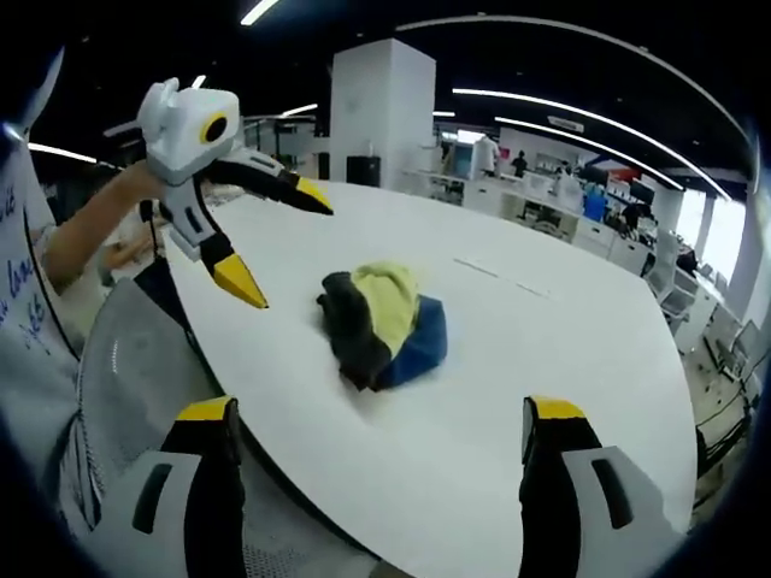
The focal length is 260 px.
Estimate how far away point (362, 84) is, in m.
2.424
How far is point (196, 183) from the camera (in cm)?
15.8
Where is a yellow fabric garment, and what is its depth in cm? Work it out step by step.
Position in the image: (387, 283)
Endpoints: (370, 315), (417, 295)
Apparent size = √((417 - 370)² + (315 - 295)²) = 51 px
True size ≈ 7.8 cm
Depth = focal length × true size / apparent size = 260 × 7.8 / 51 = 39.8 cm
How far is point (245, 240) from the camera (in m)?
0.707
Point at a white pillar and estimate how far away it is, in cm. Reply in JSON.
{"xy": [383, 81], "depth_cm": 225.8}
